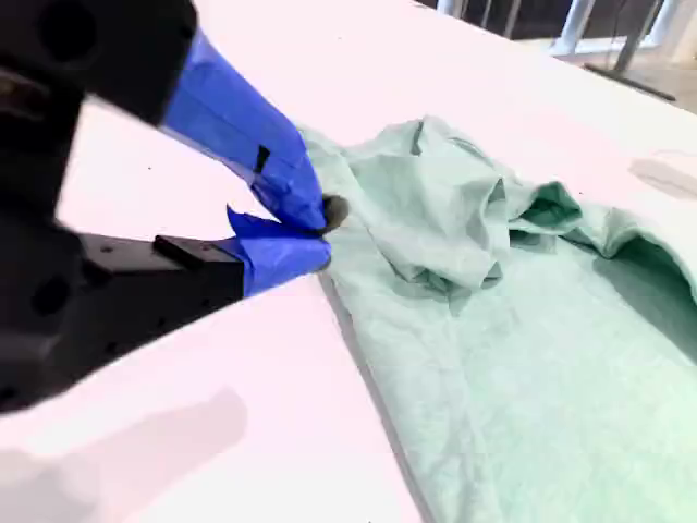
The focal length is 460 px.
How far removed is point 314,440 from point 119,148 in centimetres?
22.9

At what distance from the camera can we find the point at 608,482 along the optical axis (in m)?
0.153

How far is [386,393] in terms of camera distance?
0.553ft

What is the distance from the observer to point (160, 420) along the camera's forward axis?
0.506ft

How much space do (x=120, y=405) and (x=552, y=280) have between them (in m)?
0.194

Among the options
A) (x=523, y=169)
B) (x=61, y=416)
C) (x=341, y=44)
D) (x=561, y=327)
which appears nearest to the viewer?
(x=61, y=416)

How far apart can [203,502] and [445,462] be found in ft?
0.239

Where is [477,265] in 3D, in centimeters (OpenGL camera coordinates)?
(4.8, -0.7, -21.4)

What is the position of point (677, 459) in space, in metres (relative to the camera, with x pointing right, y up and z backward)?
(0.103, -0.077, -0.164)

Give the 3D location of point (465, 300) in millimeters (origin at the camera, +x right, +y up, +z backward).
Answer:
(42, -24, -213)

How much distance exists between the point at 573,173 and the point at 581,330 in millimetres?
191

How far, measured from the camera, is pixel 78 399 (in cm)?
15.6

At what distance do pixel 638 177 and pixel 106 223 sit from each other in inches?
14.30

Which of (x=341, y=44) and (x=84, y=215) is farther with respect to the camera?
(x=341, y=44)

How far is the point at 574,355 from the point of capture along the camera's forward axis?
0.196m

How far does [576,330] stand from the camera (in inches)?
8.23

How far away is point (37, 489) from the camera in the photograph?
0.437 feet

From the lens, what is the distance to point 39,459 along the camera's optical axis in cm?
14.0

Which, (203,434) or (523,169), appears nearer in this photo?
(203,434)

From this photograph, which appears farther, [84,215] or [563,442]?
[84,215]

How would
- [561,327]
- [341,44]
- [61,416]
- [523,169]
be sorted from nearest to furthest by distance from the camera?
[61,416]
[561,327]
[523,169]
[341,44]

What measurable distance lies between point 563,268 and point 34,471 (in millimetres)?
232

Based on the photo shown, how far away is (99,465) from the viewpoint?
14.1 centimetres
